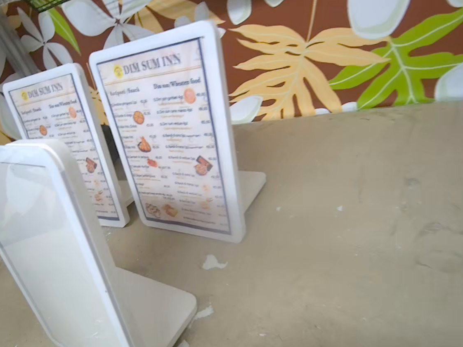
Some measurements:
- Quick one: depth of the menu at pixel [154, 83]?
A: 0.099m
B: 0.170m
C: 0.291m
- C
- So how long's the menu at pixel [154, 83]?
A: 1.930m
B: 0.196m
C: 0.420m
D: 0.900m
- B
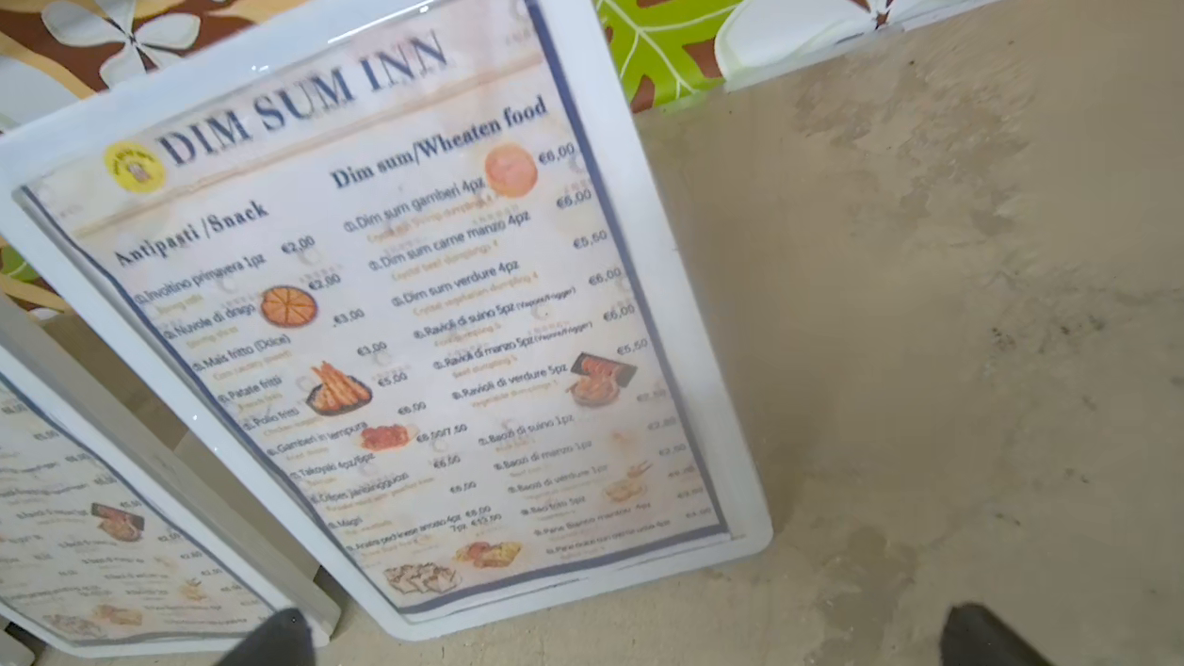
- Quick one: depth of the menu at pixel [356, 243]?
A: 0.112m
B: 0.177m
- B
